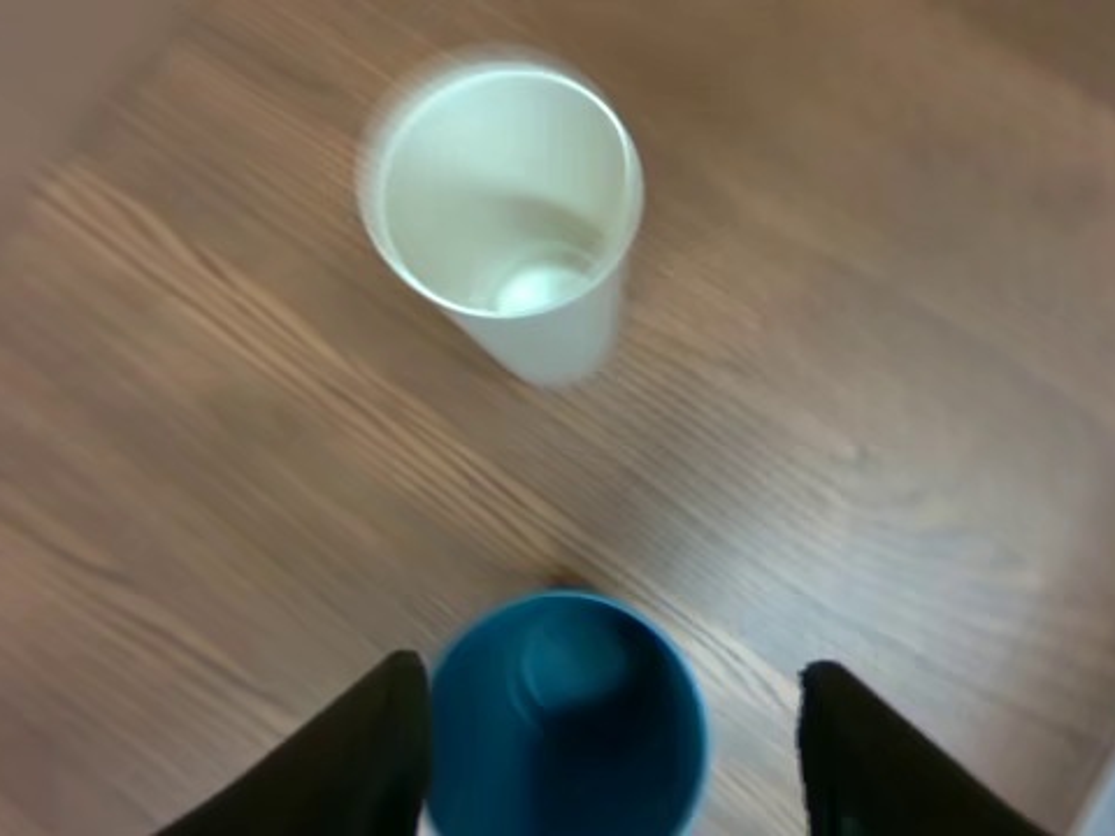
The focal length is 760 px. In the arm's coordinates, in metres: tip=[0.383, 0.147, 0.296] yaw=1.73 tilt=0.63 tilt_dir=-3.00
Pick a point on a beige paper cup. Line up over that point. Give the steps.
Beige paper cup: at (502, 177)
Going straight down, the gripper lands at: (609, 584)
Offset right in the picture ≈ -0.045 m
Offset up in the picture ≈ 0.166 m
Picture right, in the arm's axes = (cos(yaw), sin(yaw)) = (cos(1.73), sin(1.73)) = (-0.159, 0.987)
Picture up, in the arm's axes = (-sin(yaw), cos(yaw)) = (-0.987, -0.159)
Move = offset right × picture right + offset up × picture up = -0.045 × (-0.159, 0.987) + 0.166 × (-0.987, -0.159) = (-0.157, -0.071) m
Target = tip + move = (0.383, 0.147) + (-0.157, -0.071) = (0.226, 0.076) m
Length of the move = √((-0.157)² + (-0.071)²) = 0.172 m
Lined up to begin with (within 0.02 m)? 0.172 ≥ 0.02, so no
